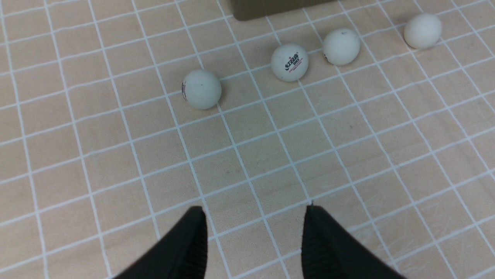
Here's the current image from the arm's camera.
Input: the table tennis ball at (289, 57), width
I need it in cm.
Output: Just about 3.9 cm.
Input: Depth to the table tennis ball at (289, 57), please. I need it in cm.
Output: About 35.7 cm.
